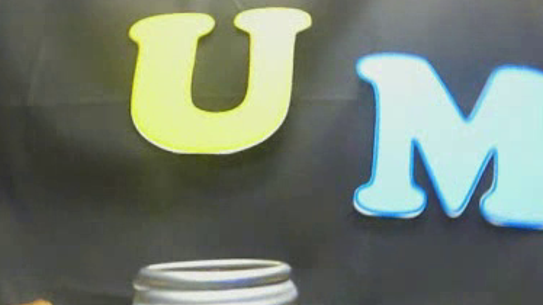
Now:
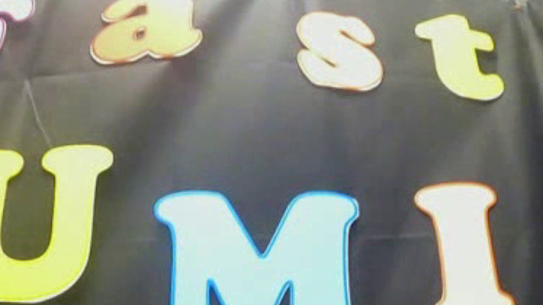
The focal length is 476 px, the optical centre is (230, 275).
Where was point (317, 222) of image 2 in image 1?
[519, 95]
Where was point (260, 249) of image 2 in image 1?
[465, 113]
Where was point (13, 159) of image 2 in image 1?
[204, 19]
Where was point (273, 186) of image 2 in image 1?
[471, 60]
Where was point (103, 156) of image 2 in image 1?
[301, 17]
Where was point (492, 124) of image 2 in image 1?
out of view
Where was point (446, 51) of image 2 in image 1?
out of view
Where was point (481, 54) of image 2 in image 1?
out of view
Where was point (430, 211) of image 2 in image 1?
out of view
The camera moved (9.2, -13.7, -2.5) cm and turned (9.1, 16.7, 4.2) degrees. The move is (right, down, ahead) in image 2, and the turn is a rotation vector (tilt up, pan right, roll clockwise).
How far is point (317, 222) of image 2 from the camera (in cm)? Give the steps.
Same point in image 1: (519, 95)
Lens distortion: too large to triangulate
Depth ≈ 75.1 cm
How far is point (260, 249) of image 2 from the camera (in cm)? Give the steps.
Same point in image 1: (465, 113)
Lens distortion: too large to triangulate
Depth ≈ 74.4 cm
